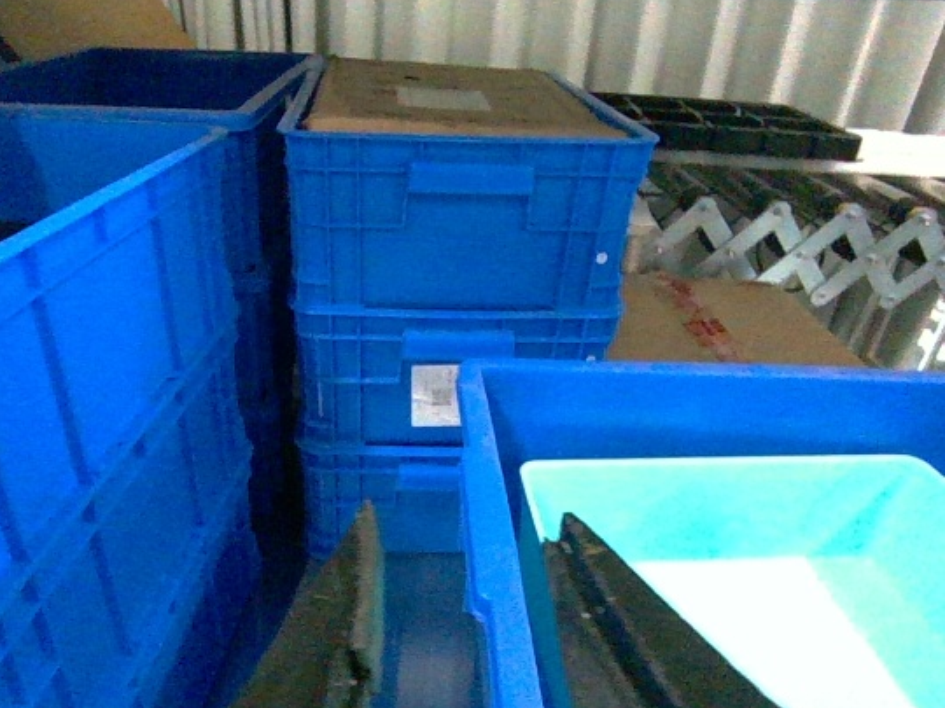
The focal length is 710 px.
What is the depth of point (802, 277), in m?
1.110
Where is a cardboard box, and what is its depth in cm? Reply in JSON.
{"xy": [403, 98], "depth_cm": 72.4}
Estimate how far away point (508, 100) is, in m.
0.748
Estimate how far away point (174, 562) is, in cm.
55.8
